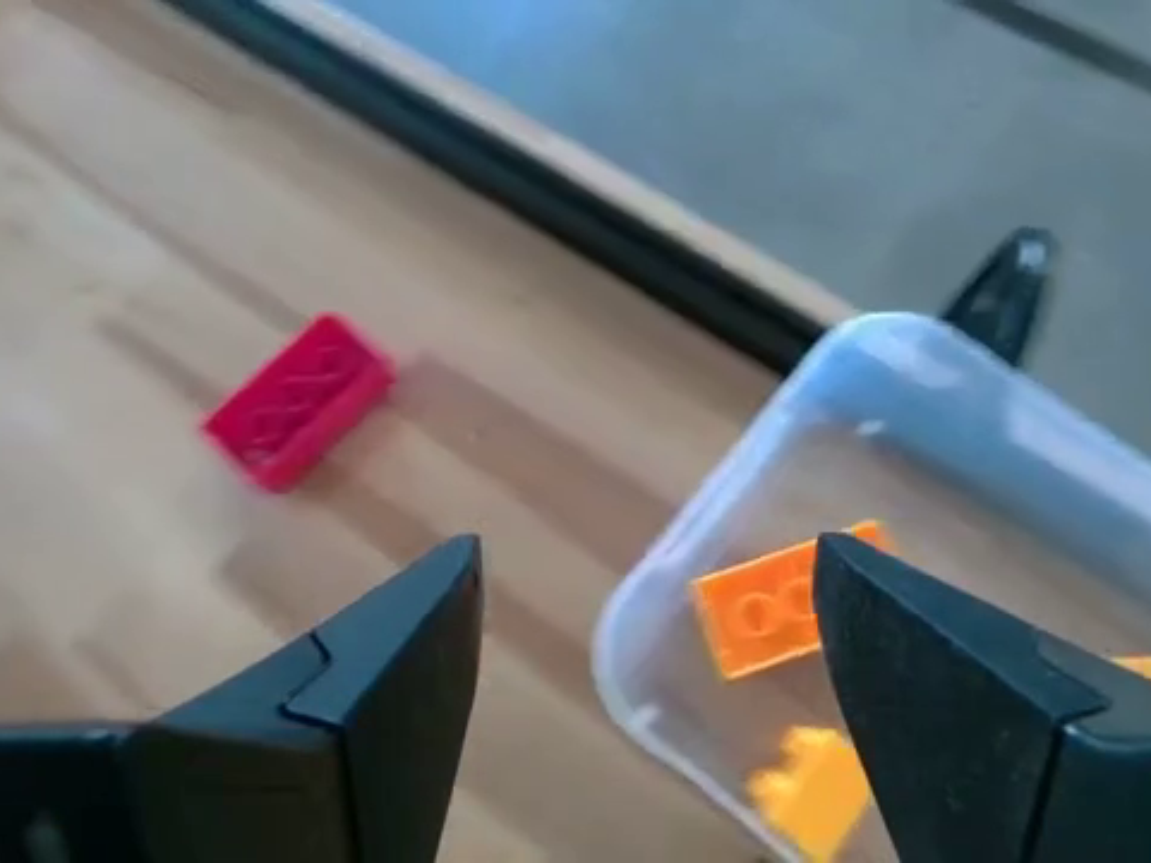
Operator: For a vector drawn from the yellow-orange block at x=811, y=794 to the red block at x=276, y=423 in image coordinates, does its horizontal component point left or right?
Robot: Left
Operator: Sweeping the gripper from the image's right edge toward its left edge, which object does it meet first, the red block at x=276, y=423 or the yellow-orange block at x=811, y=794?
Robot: The yellow-orange block
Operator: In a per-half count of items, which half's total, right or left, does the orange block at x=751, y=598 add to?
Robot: Right
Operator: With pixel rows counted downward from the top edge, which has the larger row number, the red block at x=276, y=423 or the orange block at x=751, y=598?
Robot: The orange block
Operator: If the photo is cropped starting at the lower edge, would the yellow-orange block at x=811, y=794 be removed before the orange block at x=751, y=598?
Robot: Yes
